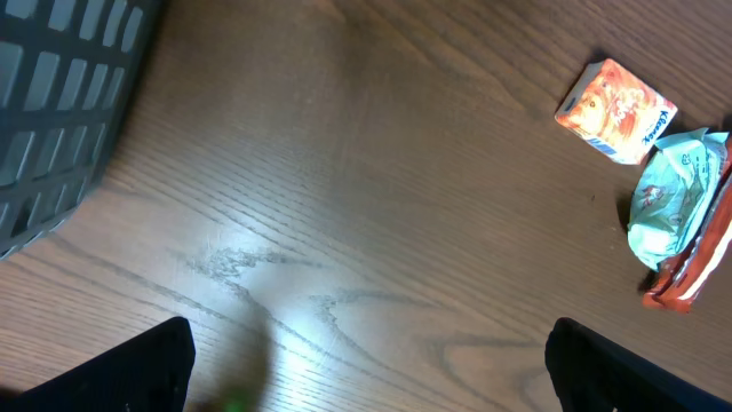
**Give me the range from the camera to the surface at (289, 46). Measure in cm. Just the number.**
27.7

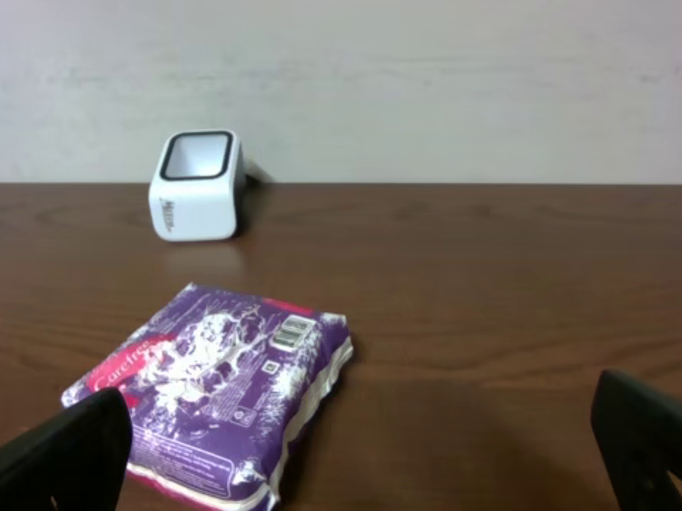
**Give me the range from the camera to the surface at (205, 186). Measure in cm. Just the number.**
46.1

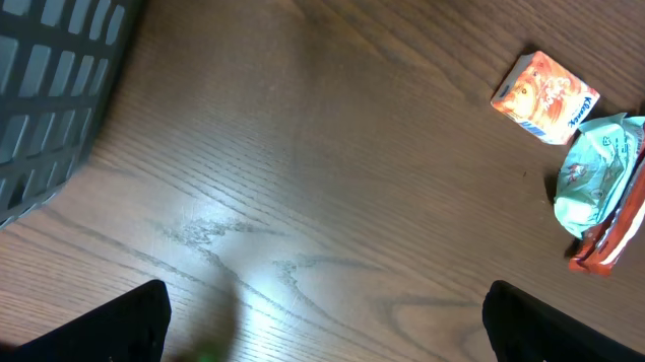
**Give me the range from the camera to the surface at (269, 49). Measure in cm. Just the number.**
28.1

